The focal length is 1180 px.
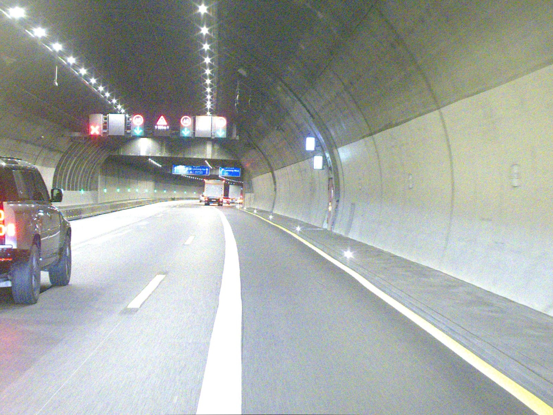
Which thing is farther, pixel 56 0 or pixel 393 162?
pixel 56 0

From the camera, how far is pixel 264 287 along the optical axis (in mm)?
18877

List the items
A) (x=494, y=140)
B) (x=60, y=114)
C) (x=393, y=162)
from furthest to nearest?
1. (x=60, y=114)
2. (x=393, y=162)
3. (x=494, y=140)

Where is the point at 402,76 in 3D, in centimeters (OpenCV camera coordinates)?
(264, -272, 2485)

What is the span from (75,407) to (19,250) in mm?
5733

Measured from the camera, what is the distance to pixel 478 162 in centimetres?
2029

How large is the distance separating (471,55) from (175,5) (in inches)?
946

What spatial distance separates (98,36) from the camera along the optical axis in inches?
2014

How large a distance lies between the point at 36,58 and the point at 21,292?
127ft

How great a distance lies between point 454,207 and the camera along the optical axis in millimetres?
22683

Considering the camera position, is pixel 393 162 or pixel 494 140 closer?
pixel 494 140

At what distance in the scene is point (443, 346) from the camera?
12.0 metres

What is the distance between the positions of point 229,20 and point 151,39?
47.1 feet

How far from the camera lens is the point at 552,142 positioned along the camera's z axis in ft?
49.7

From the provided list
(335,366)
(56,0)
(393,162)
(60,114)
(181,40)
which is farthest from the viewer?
(60,114)

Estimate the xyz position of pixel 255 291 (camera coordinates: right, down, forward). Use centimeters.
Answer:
(-32, 127, 1814)

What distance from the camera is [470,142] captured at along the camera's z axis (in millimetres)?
20697

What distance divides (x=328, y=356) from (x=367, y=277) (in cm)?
1013

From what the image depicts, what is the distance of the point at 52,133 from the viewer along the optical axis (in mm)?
75057

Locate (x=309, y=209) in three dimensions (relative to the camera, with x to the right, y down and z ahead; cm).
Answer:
(177, 10, 6338)

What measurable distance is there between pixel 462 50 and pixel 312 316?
226 inches

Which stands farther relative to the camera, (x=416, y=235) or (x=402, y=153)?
(x=402, y=153)

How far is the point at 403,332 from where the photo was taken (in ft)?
42.9
